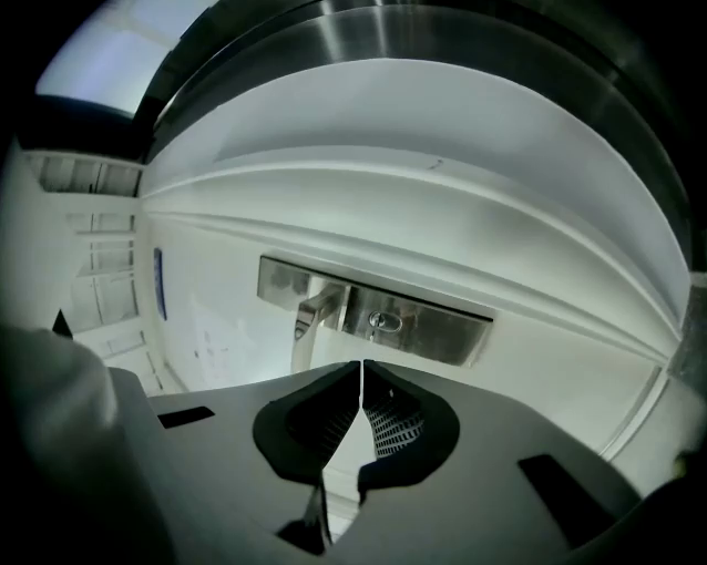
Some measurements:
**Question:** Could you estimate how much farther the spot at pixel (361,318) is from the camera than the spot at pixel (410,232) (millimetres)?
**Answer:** 58 mm

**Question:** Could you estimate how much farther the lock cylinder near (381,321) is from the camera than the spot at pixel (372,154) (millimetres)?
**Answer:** 64 mm

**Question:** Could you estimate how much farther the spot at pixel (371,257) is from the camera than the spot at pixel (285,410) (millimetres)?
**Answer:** 97 mm

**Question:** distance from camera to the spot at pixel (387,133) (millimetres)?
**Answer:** 131 mm

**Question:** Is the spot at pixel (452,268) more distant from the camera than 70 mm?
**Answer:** yes

